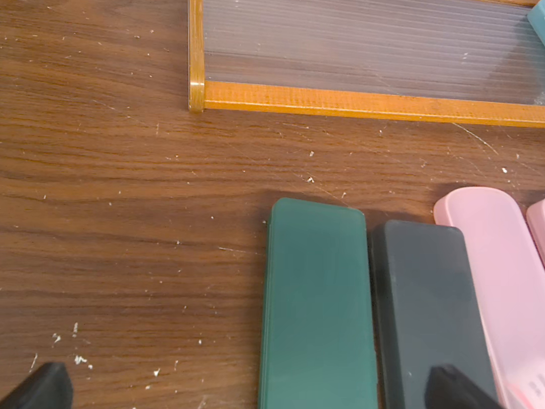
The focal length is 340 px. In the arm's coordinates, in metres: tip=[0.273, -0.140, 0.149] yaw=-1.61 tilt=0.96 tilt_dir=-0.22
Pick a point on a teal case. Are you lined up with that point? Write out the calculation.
Teal case: at (316, 389)
Where the gripper would land if lowered vertically: (205, 366)
Offset right in the picture ≈ 0.063 m
Offset up in the picture ≈ -0.012 m
Picture right, in the arm's axes = (cos(yaw), sin(yaw)) = (cos(-1.61), sin(-1.61)) = (-0.039, -0.999)
Picture up, in the arm's axes = (-sin(yaw), cos(yaw)) = (0.999, -0.039)
Move = offset right * picture right + offset up * picture up = 0.063 * (-0.039, -0.999) + (-0.012) * (0.999, -0.039) = (-0.014, -0.062) m
New position = tip + move = (0.273, -0.140) + (-0.014, -0.062) = (0.259, -0.202) m
Length of the move = sqrt((-0.014)^2 + (-0.062)^2) = 0.064 m
Lined up (within 0.02 m)? 0.064 >= 0.02, so no
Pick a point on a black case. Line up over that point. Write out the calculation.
Black case: at (428, 313)
Where the gripper would land if lowered vertically: (205, 366)
Offset right in the picture ≈ 0.146 m
Offset up in the picture ≈ 0.029 m
Picture right, in the arm's axes = (cos(yaw), sin(yaw)) = (cos(-1.61), sin(-1.61)) = (-0.039, -0.999)
Picture up, in the arm's axes = (-sin(yaw), cos(yaw)) = (0.999, -0.039)
Move = offset right * picture right + offset up * picture up = 0.146 * (-0.039, -0.999) + 0.029 * (0.999, -0.039) = (0.023, -0.147) m
New position = tip + move = (0.273, -0.140) + (0.023, -0.147) = (0.296, -0.287) m
Length of the move = sqrt(0.023^2 + (-0.147)^2) = 0.149 m
Already lined up (within 0.02 m)? 0.149 >= 0.02, so no
